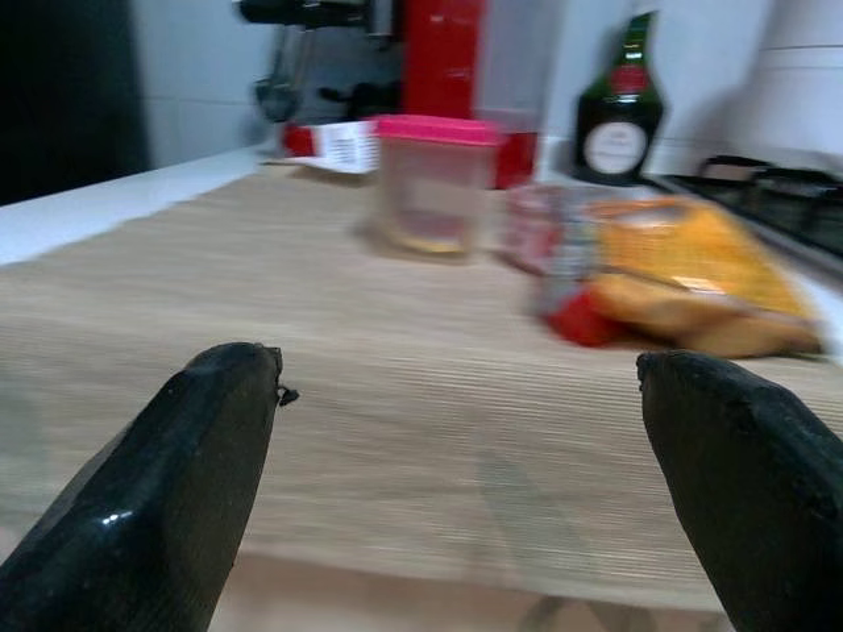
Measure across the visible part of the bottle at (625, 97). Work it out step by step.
Physical size ~ 8.2 cm
Edges: (582, 94), (661, 101)
Apparent size = sqrt((661 - 582)**2 + (101 - 94)**2) = 79 px
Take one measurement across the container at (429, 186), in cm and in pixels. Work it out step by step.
Physical size ~ 5.0 cm
Edges: (380, 183), (485, 191)
Apparent size = sqrt((485 - 380)**2 + (191 - 183)**2) = 105 px
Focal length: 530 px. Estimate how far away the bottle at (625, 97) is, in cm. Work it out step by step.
Distance from the camera = focal length * physical size / apparent size = 530 * 8.2 / 79 = 55.0 cm
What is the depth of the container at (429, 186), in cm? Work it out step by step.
Distance from the camera = focal length * physical size / apparent size = 530 * 5.0 / 105 = 25.2 cm
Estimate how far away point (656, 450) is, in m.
0.098
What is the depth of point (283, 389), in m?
0.175
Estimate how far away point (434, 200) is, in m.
0.254
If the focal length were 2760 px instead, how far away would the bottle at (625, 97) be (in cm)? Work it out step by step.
Distance from the camera = focal length * physical size / apparent size = 2760 * 8.2 / 79 = 286.5 cm
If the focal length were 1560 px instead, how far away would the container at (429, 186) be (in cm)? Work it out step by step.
Distance from the camera = focal length * physical size / apparent size = 1560 * 5.0 / 105 = 74.3 cm
